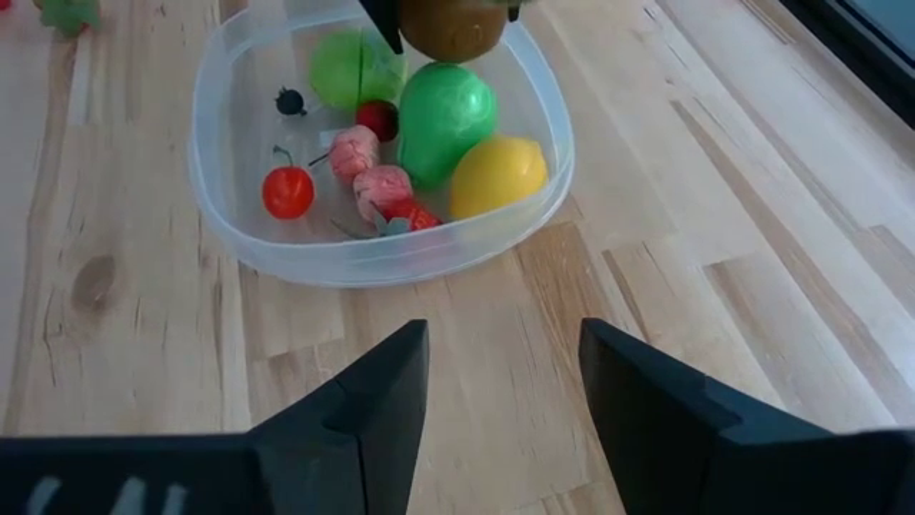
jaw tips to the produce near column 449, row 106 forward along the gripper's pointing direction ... 0.140 meters
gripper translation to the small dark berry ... left 0.112 meters; up 0.047 meters; forward 0.183 meters
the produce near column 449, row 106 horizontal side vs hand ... left
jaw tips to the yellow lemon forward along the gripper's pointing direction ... 0.117 meters
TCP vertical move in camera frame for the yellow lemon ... up
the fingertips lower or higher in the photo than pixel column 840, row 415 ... higher
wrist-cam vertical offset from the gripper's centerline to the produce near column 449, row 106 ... up 0.046 meters
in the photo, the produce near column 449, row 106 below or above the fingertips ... above
